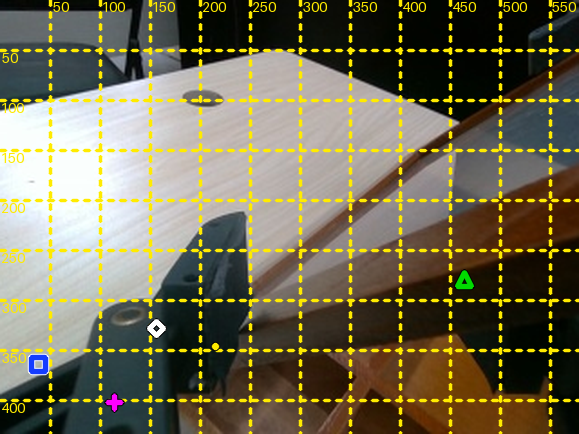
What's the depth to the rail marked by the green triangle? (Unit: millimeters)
50
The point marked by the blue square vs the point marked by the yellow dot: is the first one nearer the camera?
no
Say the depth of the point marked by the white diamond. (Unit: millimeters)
66
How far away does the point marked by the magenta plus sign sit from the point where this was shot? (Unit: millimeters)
53
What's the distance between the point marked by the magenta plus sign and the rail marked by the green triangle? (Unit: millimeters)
49
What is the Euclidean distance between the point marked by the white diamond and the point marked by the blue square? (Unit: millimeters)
196
